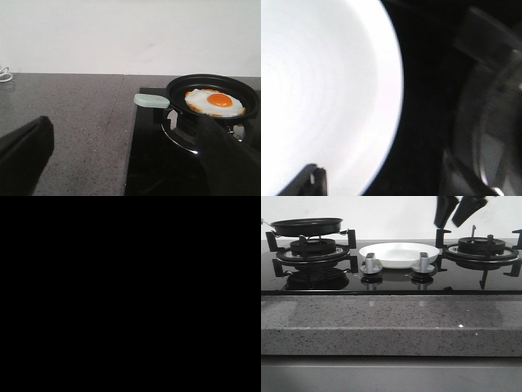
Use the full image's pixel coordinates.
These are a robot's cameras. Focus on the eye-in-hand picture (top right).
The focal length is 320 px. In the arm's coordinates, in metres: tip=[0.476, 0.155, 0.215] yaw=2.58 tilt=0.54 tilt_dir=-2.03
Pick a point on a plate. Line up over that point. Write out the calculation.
Plate: pixel (268, 93)
Where the gripper would land: (391, 173)
Error right in the picture ≈ -0.079 m
Error up in the picture ≈ 0.052 m
Picture right, in the arm's axes = (cos(yaw), sin(yaw)) = (cos(2.58), sin(2.58)) = (-0.846, 0.533)
Picture up, in the arm's axes = (-sin(yaw), cos(yaw)) = (-0.533, -0.846)
Move = error right × picture right + error up × picture up = -0.079 × (-0.846, 0.533) + 0.052 × (-0.533, -0.846) = (0.039, -0.086) m
Goal = tip + move = (0.476, 0.155) + (0.039, -0.086) = (0.515, 0.069) m
Distance to move = √(0.039² + (-0.086)²) = 0.094 m
Lined up before moving (within 0.02 m)? 0.094 ≥ 0.02, so no
